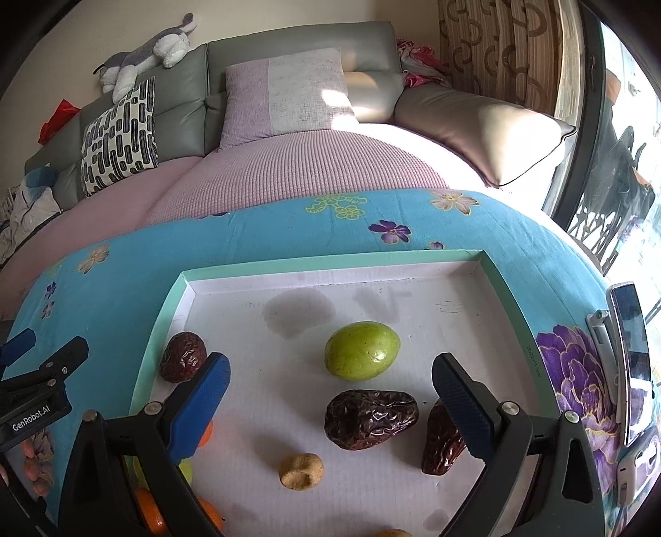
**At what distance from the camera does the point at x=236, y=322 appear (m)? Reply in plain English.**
The point at x=236, y=322 has a depth from the camera of 0.208 meters.

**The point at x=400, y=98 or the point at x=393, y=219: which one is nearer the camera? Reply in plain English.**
For the point at x=400, y=98 versus the point at x=393, y=219, closer to the camera is the point at x=393, y=219.

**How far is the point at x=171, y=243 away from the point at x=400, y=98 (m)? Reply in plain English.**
The straight-line distance between the point at x=171, y=243 and the point at x=400, y=98 is 0.905 meters.

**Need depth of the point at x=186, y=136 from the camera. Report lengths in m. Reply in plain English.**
The distance from the camera to the point at x=186, y=136 is 0.727 meters.

